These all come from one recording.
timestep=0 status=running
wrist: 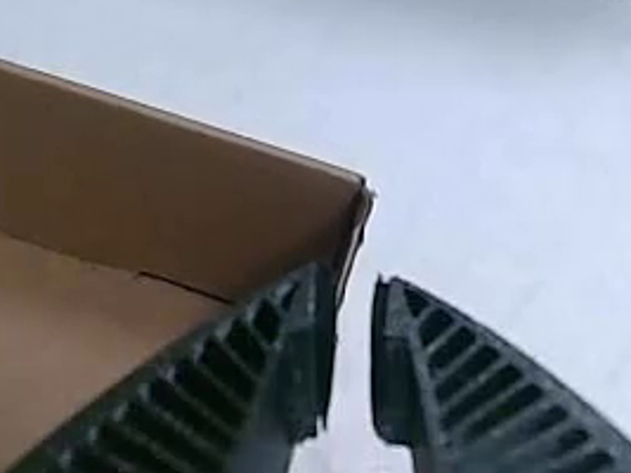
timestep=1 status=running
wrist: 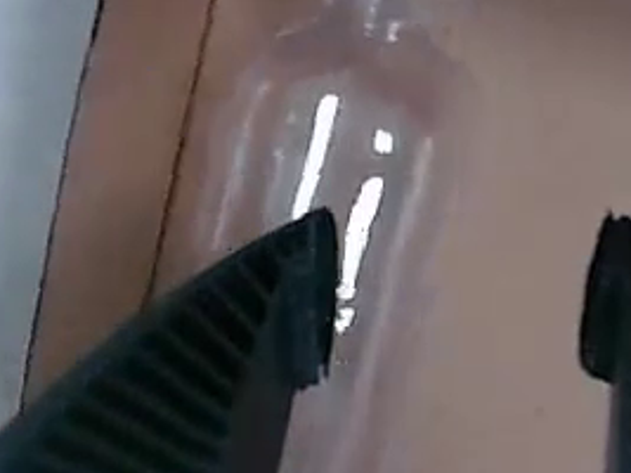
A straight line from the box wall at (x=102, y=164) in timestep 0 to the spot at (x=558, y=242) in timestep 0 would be 14.2 centimeters long.
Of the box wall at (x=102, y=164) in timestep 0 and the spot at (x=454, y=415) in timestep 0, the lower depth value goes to the spot at (x=454, y=415) in timestep 0.
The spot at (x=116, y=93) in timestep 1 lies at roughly 17.0 centimeters from the camera.
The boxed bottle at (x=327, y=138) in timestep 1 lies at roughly 20.0 centimeters from the camera.
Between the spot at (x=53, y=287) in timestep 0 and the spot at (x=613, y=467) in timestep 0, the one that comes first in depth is the spot at (x=613, y=467) in timestep 0.
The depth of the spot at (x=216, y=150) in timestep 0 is 25.3 centimeters.
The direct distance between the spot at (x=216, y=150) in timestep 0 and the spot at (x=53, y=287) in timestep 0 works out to 6.0 centimeters.
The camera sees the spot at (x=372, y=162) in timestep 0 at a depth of 33.8 centimeters.
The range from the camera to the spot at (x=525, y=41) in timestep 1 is 19.0 centimeters.
